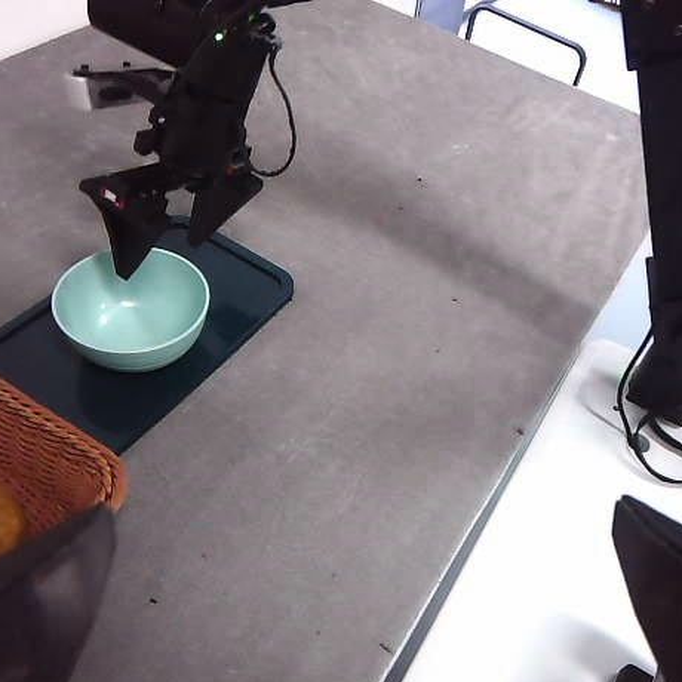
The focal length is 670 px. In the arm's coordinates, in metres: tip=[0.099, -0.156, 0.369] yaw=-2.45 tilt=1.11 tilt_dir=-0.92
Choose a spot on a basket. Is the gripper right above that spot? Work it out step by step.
Basket: at (22, 447)
Going straight down, the gripper lands: below the picture
Error right in the picture ≈ -0.219 m
Error up in the picture ≈ 0.214 m
Picture right, in the arm's axes = (cos(yaw), sin(yaw)) = (cos(-2.45), sin(-2.45)) = (-0.770, -0.638)
Picture up, in the arm's axes = (-sin(yaw), cos(yaw)) = (0.638, -0.770)
Move = error right × picture right + error up × picture up = -0.219 × (-0.770, -0.638) + 0.214 × (0.638, -0.770) = (0.305, -0.025) m
Target = tip + move = (0.099, -0.156) + (0.305, -0.025) = (0.404, -0.181) m
Length of the move = √(0.305² + (-0.025)²) = 0.306 m
Lined up (within 0.02 m)? 0.306 ≥ 0.02, so no
